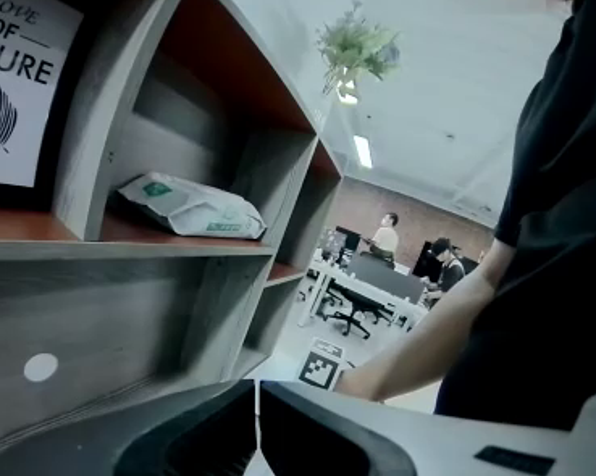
Camera-to-point 120,129 range? (in centimetres) Round it. Don't use digits.
=> Twelve centimetres.
How far does the camera sit from point 436,133? (in centimetres) Round it. Don't use digits.
=> Two hundred ninety centimetres.
Give the depth of point 315,196 relative to the camera. (in centimetres) Round it. Don't use digits.
=> Sixty-six centimetres.
Let me know the depth of point 283,321. (in centimetres) Round it. Don't use digits.
=> Sixty-seven centimetres.
Is the separation between point 117,371 and the camera under 20 centimetres?
=> No.
Which of these two is further from the camera: point 335,326, point 375,134?
=> Point 375,134.
